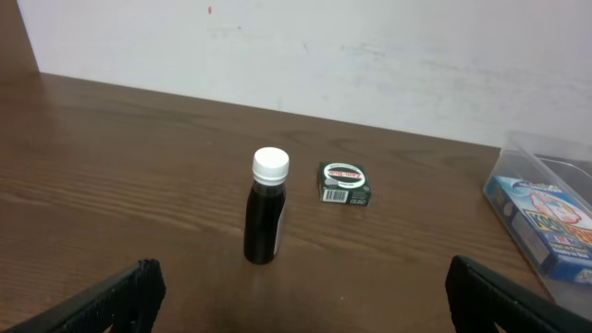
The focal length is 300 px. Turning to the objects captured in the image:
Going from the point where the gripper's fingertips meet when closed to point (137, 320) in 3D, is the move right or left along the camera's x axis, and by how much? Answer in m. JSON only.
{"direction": "left", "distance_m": 0.044}

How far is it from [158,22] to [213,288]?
48.9cm

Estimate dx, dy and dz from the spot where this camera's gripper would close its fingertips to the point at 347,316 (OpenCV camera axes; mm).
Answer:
(44, 97, 165)

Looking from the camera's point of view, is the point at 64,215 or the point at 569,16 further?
the point at 569,16

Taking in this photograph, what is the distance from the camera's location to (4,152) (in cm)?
38.0

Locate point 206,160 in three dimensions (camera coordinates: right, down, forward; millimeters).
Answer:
(-130, -10, 429)

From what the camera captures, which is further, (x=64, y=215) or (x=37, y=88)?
(x=37, y=88)

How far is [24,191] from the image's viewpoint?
0.33 metres

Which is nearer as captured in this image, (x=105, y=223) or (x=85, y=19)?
(x=105, y=223)

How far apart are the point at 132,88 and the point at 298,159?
38.9 centimetres

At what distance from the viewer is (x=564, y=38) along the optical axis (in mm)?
501

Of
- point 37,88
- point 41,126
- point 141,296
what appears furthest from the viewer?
point 37,88

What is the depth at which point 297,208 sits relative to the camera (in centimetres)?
37.1

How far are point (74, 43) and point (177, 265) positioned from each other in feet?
1.76

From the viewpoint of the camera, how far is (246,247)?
0.943 ft

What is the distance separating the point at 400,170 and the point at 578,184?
23.4cm

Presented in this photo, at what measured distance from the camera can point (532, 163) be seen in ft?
1.17

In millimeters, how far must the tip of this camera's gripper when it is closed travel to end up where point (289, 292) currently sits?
195

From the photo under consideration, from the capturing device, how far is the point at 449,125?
0.60 meters

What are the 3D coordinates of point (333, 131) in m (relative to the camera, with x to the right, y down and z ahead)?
(0.067, -0.067, 0.569)

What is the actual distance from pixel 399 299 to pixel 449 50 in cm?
44.4

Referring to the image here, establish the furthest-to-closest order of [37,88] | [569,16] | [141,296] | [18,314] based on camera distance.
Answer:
[37,88]
[569,16]
[18,314]
[141,296]

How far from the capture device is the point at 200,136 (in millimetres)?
482

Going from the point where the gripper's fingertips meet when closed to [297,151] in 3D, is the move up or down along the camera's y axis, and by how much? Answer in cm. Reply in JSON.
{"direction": "up", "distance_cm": 6.0}

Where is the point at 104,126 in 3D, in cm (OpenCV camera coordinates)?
(-30.2, -6.4, 46.6)

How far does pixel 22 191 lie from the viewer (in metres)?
0.33

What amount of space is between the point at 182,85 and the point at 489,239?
22.79 inches
